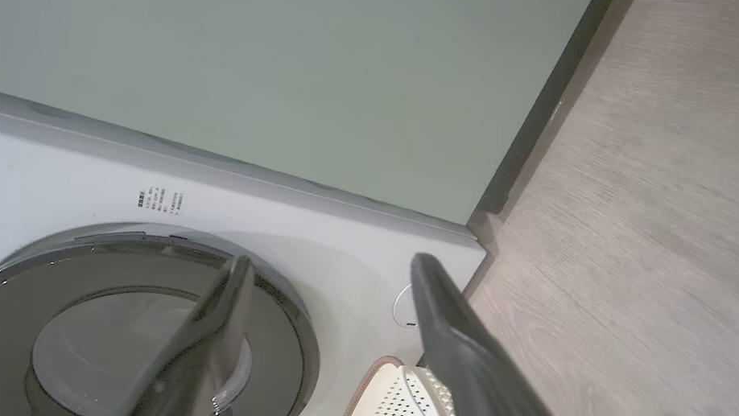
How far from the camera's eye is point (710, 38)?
1.624ft

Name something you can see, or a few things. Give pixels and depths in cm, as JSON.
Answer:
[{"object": "washing machine", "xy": [336, 259], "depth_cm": 57.6}]

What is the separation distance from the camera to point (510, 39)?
0.537 meters

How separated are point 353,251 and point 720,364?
1.375 feet

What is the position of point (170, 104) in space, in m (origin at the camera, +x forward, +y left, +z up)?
(0.432, 0.224, 0.117)

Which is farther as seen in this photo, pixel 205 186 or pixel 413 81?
pixel 413 81

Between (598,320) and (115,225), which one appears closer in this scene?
(115,225)

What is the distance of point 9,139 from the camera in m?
0.379

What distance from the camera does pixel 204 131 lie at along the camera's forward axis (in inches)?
17.99

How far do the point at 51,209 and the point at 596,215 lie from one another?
0.687m

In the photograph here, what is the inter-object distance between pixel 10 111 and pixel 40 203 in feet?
0.339

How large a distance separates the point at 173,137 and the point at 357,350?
1.487 feet

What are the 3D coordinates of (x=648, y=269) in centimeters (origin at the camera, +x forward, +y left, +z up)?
(48.3, -32.4, -7.2)

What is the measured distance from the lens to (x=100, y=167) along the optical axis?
42.0 centimetres

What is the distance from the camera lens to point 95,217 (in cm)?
44.1

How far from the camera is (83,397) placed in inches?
22.42

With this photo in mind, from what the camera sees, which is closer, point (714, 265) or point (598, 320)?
point (714, 265)

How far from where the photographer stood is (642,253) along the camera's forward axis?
49.5cm
